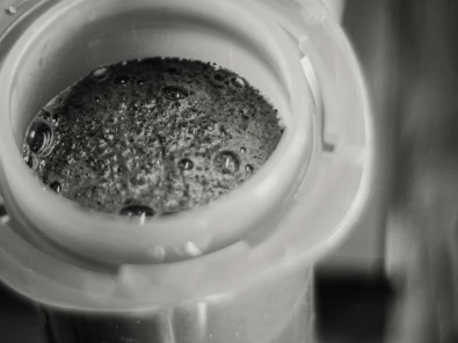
Q: hey which is further back, the cup opening or the white plastic rim near (186, 277)
A: The cup opening.
Q: how far point (113, 35) from the cup opening near (137, 38)
(Unit: m)
A: They're about 0.007 m apart.
Q: Depth of the textured liquid foam from the viewer (m)?
A: That's 0.322 m.
Q: Tell me if point (107, 276) is nearer to the camera than 0.21 m. Write 1 for yes and 0 for no.
A: 0
Q: Tell me if point (113, 35) is beyond 0.7 m from the camera. Write 1 for yes and 0 for no.
A: 0
